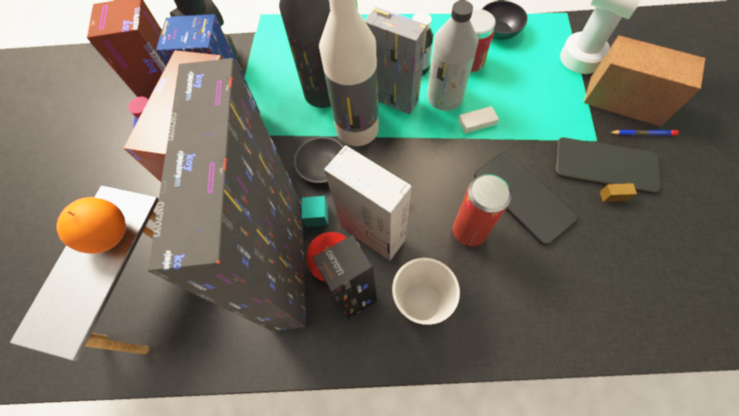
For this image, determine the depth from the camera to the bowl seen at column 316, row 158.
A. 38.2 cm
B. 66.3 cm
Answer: B
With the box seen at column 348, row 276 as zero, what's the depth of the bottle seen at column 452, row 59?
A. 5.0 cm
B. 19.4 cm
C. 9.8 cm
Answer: B
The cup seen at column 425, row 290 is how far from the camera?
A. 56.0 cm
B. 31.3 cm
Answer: A
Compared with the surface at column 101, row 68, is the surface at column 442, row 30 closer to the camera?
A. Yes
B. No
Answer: A
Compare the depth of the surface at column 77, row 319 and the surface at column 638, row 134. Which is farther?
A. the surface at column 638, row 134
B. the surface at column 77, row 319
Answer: A
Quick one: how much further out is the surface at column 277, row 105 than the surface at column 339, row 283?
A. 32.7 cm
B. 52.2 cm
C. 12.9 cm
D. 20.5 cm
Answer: A
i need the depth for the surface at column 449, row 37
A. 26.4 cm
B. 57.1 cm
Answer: B
